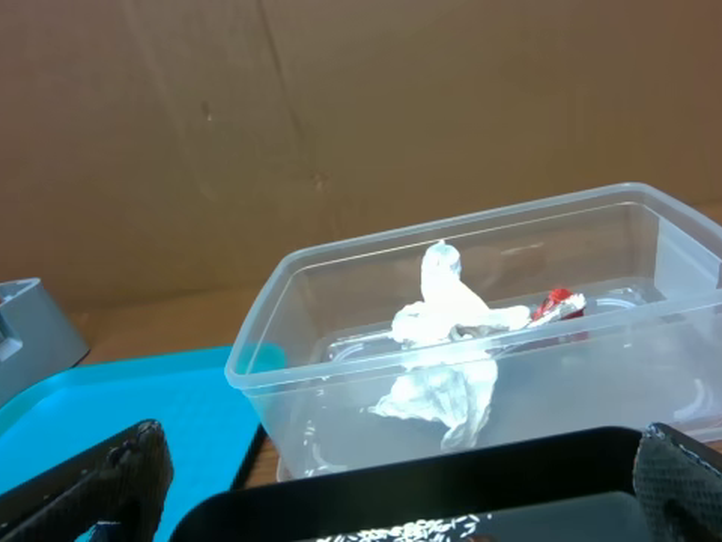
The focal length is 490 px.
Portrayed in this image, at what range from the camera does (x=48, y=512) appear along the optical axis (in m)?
0.067

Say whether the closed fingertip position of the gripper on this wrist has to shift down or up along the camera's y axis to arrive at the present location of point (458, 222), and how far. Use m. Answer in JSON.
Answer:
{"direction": "up", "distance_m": 0.077}

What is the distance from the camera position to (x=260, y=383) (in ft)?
0.917

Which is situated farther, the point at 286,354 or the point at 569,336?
the point at 286,354

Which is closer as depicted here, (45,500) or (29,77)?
(45,500)

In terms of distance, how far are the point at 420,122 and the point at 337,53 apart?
117 mm

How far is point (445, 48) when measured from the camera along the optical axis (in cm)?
51.4

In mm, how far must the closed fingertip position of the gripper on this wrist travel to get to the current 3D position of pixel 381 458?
240

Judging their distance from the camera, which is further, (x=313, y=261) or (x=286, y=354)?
(x=313, y=261)

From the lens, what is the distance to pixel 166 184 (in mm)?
638

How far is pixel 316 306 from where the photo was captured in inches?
17.97

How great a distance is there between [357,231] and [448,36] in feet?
0.822

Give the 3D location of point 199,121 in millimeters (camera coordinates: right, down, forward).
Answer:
(-190, -177, 593)

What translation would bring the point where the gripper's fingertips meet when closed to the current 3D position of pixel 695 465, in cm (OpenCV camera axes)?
(4.5, -0.4, -2.3)

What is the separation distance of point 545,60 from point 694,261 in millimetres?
290

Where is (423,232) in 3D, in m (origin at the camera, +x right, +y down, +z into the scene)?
(0.055, -0.033, 0.420)

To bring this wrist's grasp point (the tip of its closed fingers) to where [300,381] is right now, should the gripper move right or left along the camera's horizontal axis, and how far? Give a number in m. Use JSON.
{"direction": "left", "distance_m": 0.041}

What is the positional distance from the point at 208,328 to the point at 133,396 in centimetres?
12.2

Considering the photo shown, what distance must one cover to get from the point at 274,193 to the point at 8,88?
333 mm

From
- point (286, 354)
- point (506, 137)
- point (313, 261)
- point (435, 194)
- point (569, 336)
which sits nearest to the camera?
point (569, 336)

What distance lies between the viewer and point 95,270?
0.718 m

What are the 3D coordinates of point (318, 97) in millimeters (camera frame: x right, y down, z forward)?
(-48, -197, 558)

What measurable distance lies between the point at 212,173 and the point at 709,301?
54.5 centimetres

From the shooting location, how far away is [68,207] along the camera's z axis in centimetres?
67.6

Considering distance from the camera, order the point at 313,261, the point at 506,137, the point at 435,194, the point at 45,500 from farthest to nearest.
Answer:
the point at 435,194
the point at 506,137
the point at 313,261
the point at 45,500

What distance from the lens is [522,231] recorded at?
40.8 cm

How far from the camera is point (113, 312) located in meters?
0.734
